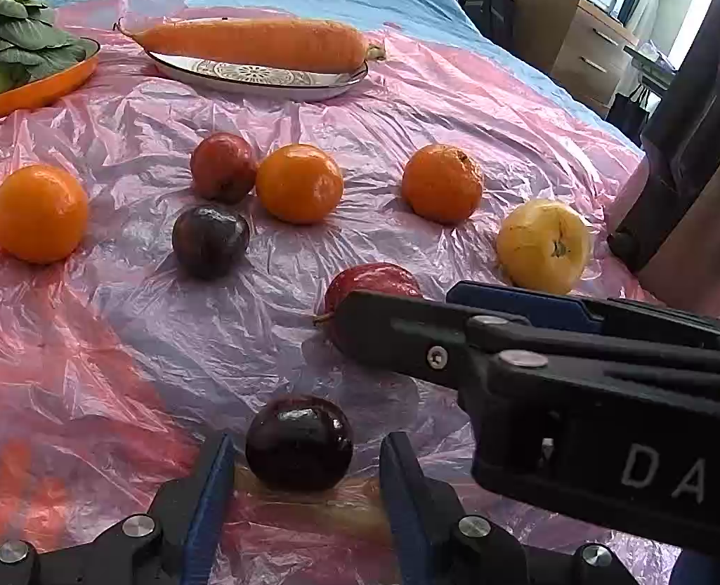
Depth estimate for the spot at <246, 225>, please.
15.5 cm
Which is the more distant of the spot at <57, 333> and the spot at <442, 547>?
the spot at <57, 333>
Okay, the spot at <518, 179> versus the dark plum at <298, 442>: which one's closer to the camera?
the dark plum at <298, 442>
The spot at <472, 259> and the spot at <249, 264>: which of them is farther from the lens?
the spot at <472, 259>
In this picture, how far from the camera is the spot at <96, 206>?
15.6 cm
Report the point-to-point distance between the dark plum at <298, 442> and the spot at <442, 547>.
4.8 cm
